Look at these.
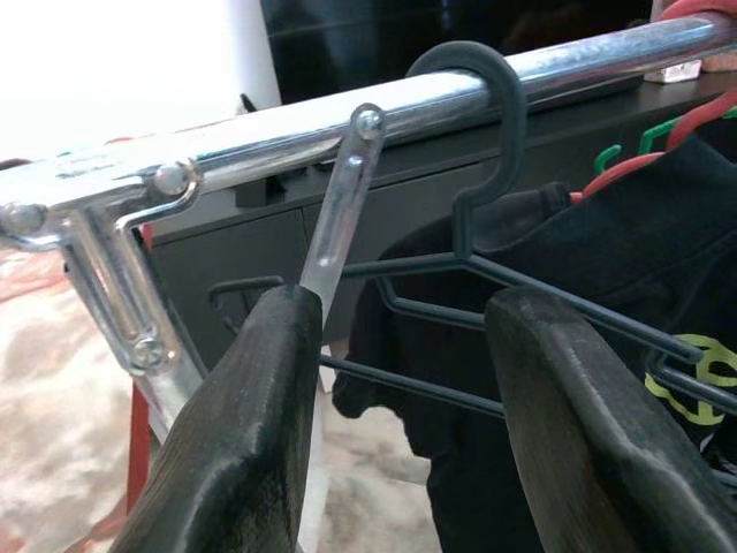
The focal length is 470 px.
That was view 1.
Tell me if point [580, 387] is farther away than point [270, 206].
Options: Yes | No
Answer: No
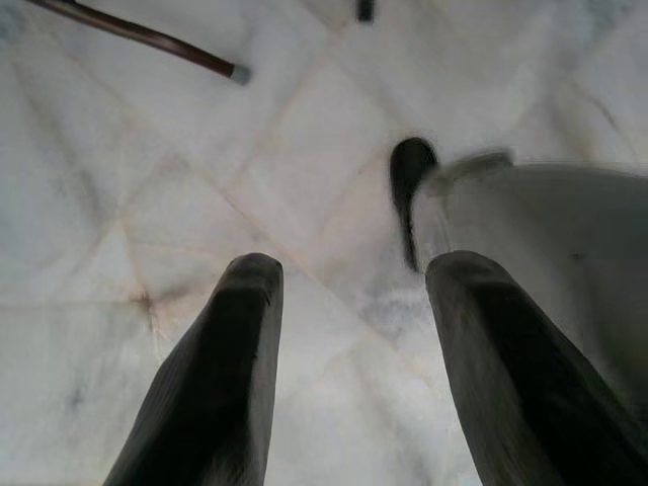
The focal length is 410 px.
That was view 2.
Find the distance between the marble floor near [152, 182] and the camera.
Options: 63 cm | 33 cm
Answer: 63 cm
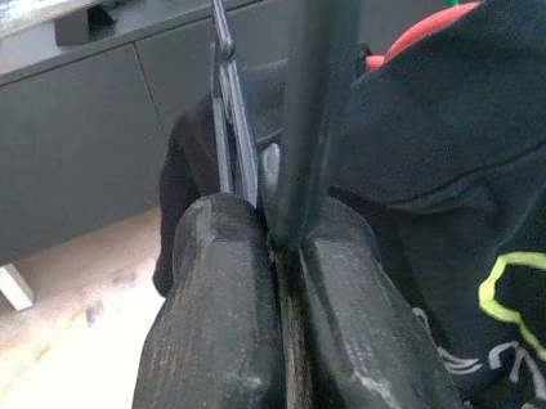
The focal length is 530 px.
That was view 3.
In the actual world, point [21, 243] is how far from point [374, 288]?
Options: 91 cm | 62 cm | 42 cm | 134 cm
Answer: 91 cm
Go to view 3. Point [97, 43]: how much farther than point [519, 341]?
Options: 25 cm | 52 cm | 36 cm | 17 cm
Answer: 52 cm
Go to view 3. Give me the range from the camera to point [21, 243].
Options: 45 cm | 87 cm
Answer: 87 cm
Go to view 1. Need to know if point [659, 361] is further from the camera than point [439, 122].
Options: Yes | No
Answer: Yes
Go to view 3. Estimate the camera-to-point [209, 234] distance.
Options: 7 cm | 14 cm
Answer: 7 cm
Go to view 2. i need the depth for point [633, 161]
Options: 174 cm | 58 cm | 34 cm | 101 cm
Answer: 58 cm
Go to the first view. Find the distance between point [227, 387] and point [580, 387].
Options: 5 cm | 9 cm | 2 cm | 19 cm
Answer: 5 cm
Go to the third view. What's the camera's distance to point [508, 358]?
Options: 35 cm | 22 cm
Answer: 22 cm
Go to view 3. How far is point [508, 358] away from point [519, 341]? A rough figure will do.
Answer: 1 cm
